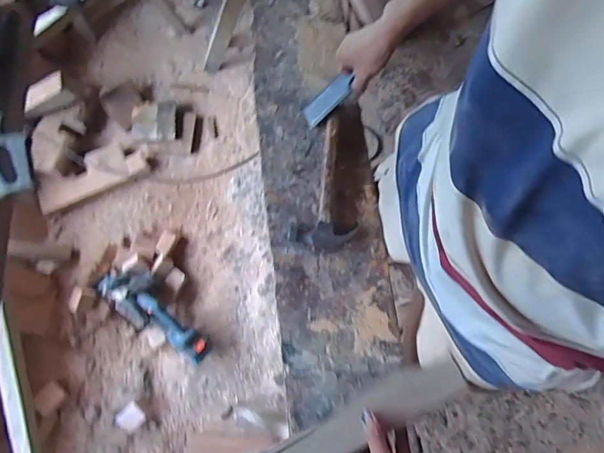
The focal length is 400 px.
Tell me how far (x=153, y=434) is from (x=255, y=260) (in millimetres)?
634

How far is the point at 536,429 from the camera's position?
1.274 metres

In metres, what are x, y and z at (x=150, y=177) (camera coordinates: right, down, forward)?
(-0.527, -0.171, 1.408)

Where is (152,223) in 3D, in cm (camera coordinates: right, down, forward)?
(-51.6, -1.0, 140.3)

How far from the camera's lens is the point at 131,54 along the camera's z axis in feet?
5.312

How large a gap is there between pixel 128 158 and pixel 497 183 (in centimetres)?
138.7

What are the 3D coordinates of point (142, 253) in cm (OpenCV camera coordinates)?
(-54.1, 9.1, 137.0)

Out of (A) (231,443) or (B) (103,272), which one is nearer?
(A) (231,443)

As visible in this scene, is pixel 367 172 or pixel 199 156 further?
pixel 199 156

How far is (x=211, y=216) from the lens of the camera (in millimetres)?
1431

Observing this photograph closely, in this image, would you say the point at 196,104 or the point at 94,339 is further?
the point at 196,104

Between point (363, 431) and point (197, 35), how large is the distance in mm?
1544

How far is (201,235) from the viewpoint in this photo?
1416mm

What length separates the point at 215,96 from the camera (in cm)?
153.2

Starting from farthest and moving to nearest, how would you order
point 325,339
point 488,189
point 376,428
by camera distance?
point 325,339, point 376,428, point 488,189

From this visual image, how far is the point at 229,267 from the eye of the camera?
1400 millimetres

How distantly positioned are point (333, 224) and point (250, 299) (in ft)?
2.393

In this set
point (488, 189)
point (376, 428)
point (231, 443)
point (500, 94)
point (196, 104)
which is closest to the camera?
point (500, 94)

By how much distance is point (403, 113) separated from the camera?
155.4 centimetres

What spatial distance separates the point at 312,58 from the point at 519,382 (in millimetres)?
695

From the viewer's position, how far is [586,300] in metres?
0.310

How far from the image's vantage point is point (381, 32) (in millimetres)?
625

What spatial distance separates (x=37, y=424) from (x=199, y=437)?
0.481m
